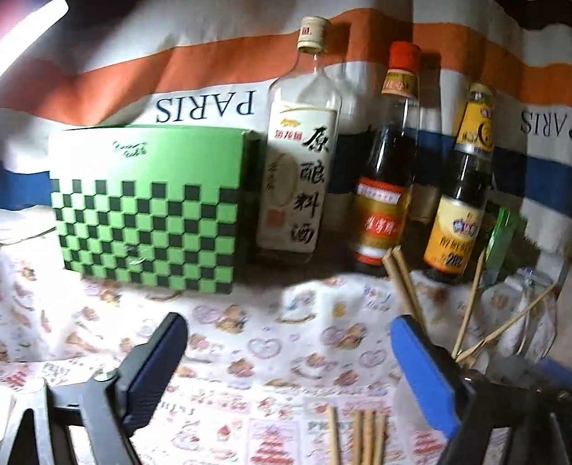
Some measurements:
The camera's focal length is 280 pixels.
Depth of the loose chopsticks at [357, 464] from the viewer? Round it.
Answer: Roughly 20 centimeters.
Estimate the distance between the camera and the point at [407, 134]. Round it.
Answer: I'd estimate 26 centimeters.
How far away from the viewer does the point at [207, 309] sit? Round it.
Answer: Estimated at 26 centimeters.
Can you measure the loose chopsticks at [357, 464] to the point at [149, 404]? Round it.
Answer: 25 centimeters
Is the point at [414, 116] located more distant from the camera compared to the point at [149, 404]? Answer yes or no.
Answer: yes
